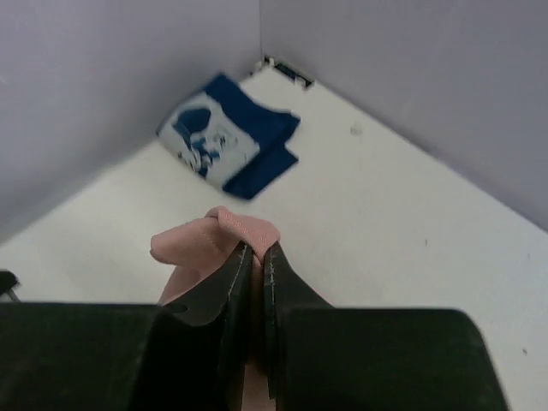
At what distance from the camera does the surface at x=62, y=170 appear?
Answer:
That's 598 mm.
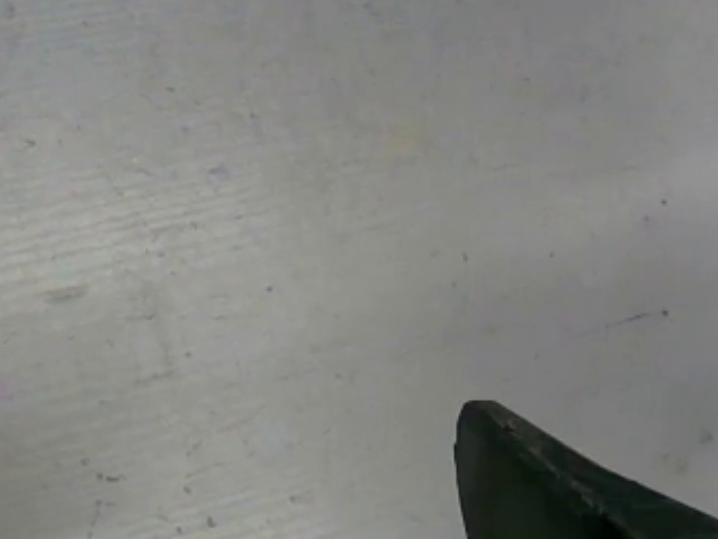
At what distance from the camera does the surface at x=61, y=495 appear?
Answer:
That's 233 mm.
